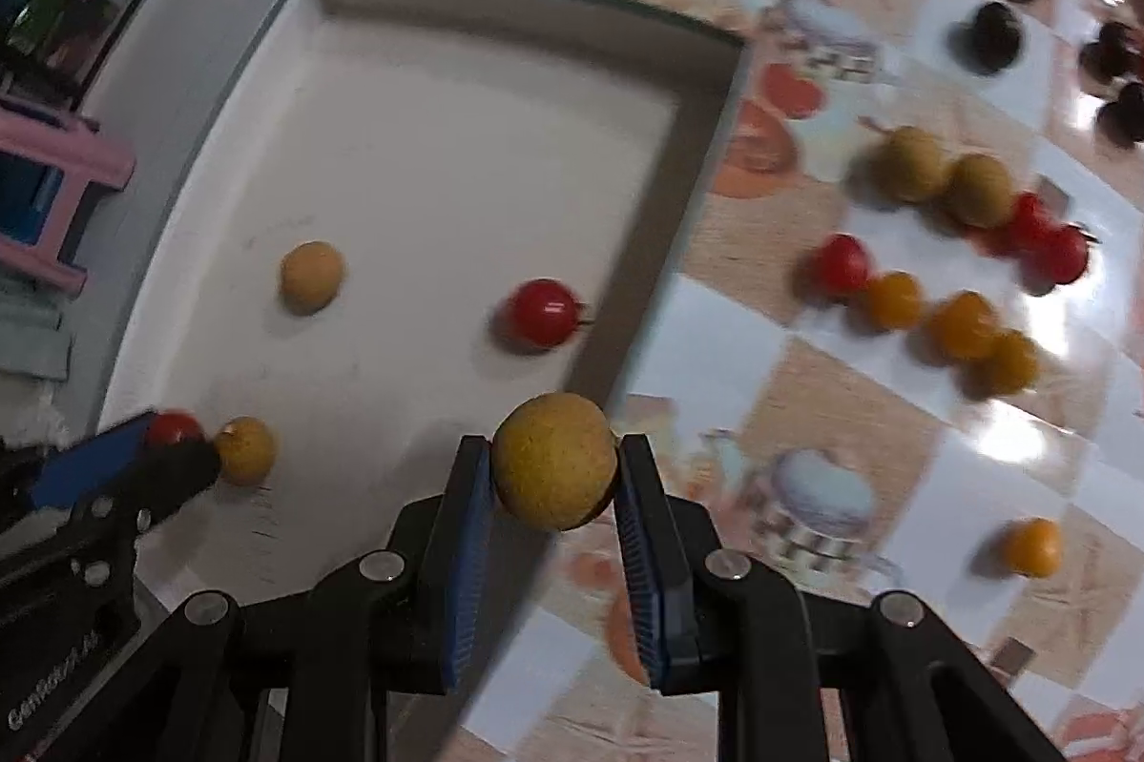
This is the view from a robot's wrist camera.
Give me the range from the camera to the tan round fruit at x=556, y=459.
Around 109 millimetres.
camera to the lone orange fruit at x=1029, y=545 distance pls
Around 135 millimetres.
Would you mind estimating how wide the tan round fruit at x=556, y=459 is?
Around 25 millimetres.
